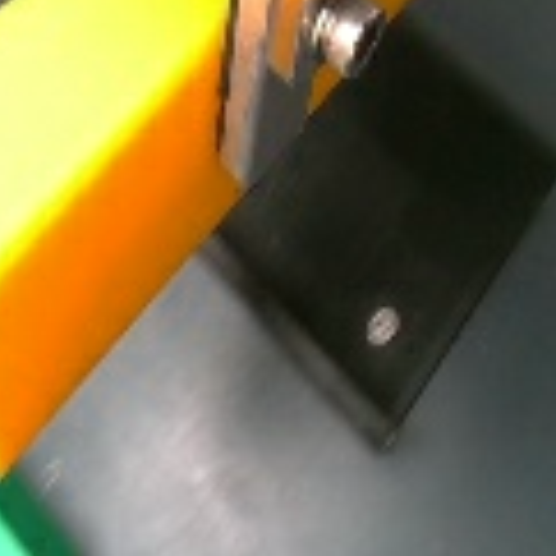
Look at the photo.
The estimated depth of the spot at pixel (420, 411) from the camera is 31 cm.
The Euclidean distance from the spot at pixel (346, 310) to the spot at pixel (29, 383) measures 20 cm.
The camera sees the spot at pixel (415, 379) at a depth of 30 cm.
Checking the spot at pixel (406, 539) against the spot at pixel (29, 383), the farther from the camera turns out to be the spot at pixel (406, 539).
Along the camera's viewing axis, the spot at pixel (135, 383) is 32 cm out.
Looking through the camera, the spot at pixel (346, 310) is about 31 cm away.
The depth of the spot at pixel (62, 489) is 31 cm.
